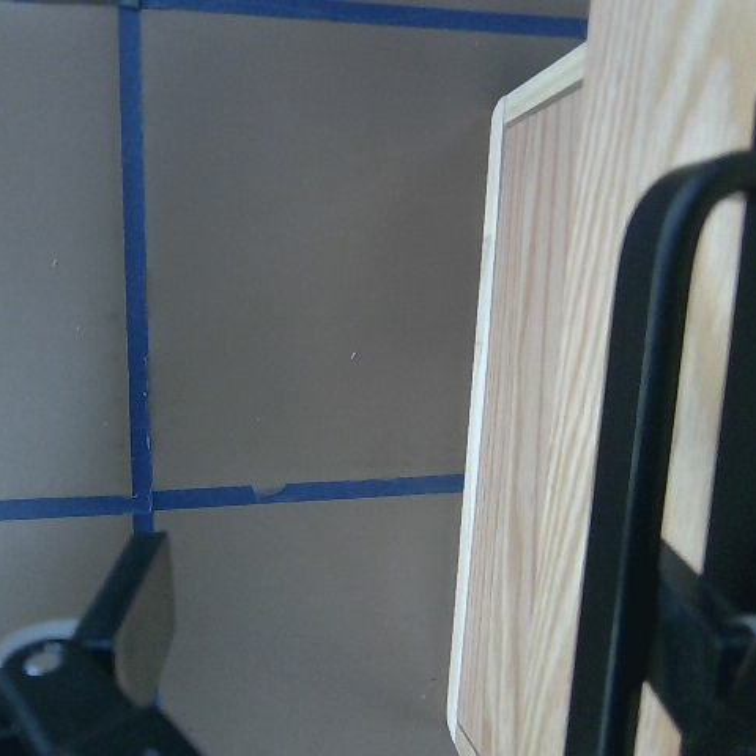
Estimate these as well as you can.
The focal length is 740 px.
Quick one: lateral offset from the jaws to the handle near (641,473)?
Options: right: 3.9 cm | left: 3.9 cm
right: 3.9 cm
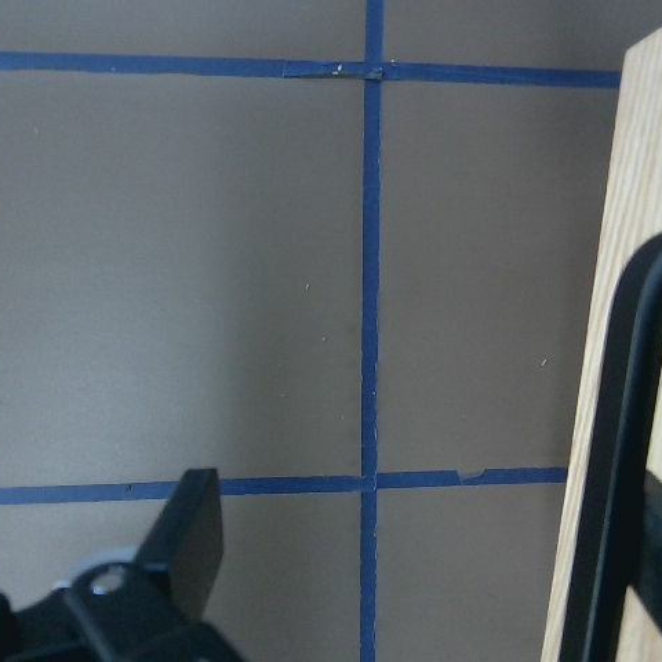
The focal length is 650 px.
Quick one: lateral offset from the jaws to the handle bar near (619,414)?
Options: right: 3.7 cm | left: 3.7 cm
right: 3.7 cm
